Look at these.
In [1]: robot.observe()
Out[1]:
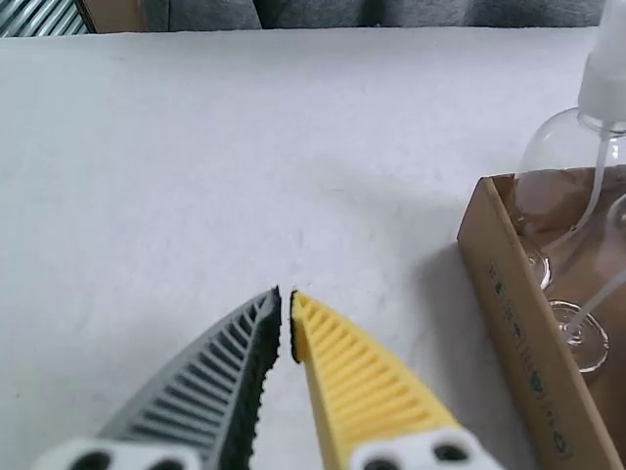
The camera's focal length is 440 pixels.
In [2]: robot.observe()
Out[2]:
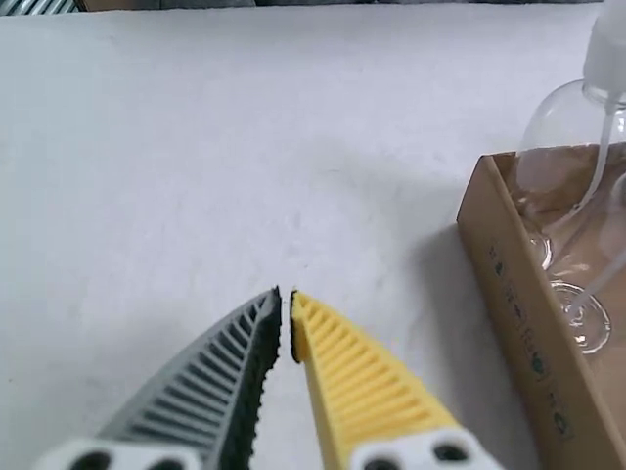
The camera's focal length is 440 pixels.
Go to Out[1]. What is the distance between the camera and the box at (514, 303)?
18.7 cm
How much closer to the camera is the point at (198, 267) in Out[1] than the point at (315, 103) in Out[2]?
6.0 cm
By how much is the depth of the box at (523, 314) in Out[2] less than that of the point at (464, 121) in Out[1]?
13.2 cm
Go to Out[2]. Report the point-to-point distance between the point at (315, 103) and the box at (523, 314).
19.9 cm
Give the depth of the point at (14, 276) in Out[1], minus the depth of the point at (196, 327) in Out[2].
4.2 cm
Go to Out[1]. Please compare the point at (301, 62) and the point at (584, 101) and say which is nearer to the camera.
The point at (584, 101)
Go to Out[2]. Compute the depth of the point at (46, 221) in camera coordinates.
26.4 cm
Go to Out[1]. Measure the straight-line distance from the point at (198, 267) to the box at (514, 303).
16.3 cm
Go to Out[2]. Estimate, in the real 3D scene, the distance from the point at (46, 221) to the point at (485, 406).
25.7 cm
